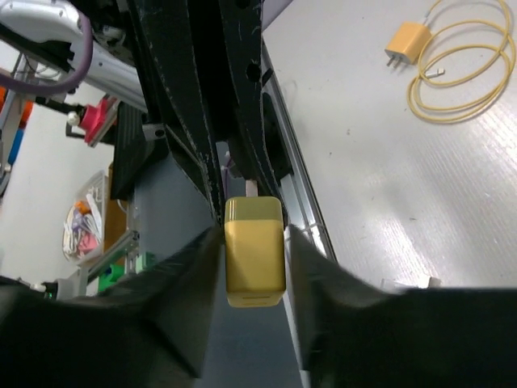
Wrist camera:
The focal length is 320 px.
After a horizontal flip of the picture, would the yellow plug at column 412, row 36 sit further to the left or right than the yellow adapter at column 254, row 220?
Options: left | right
left
Would pushing the yellow plug to the right, as seen from the camera, move it toward the yellow adapter?
Options: no | yes
no
With +z pointing forward from the camera, does the yellow plug have the greater z coordinate compared with the yellow adapter?
Options: yes | no
yes
A scanner reads this picture one horizontal line at a time, beginning with the bottom line. Which of the yellow adapter or the yellow plug does it reach first?
Options: the yellow plug | the yellow adapter
the yellow adapter
If the two objects were actually the same size, which would look bigger in the image, the yellow adapter or the yellow plug?
Options: the yellow adapter | the yellow plug
the yellow adapter
